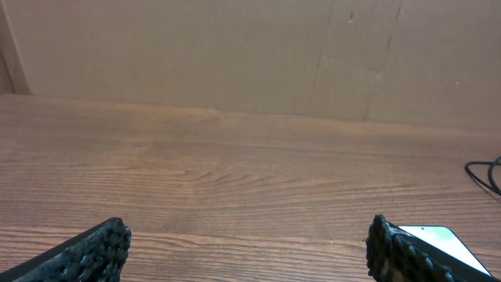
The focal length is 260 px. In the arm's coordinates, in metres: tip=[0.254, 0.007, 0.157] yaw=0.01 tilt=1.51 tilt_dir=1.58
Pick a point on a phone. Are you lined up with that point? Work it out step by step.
Phone: at (439, 236)
Where the gripper would land, going straight down: below the image
Error right in the image: about 0.251 m
Error up in the image: about 0.151 m
Image right, in the arm's axes = (cos(yaw), sin(yaw)) = (cos(0.01), sin(0.01)) = (1.000, 0.010)
Image up, in the arm's axes = (-sin(yaw), cos(yaw)) = (-0.010, 1.000)
Move = error right * image right + error up * image up = 0.251 * (1.000, 0.010) + 0.151 * (-0.010, 1.000) = (0.249, 0.154) m
Goal = tip + move = (0.254, 0.007) + (0.249, 0.154) = (0.503, 0.161) m
Distance to move = sqrt(0.249^2 + 0.154^2) = 0.293 m
Lined up (within 0.02 m)? 0.293 >= 0.02, so no
